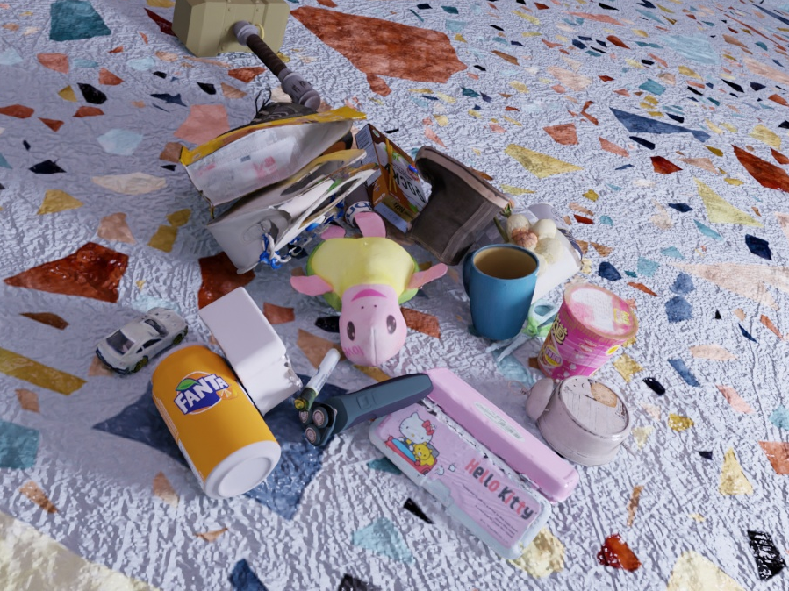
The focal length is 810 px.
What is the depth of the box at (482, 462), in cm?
84.8
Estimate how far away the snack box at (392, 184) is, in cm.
118.5
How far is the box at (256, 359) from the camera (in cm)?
82.4
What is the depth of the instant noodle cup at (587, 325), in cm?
100.1
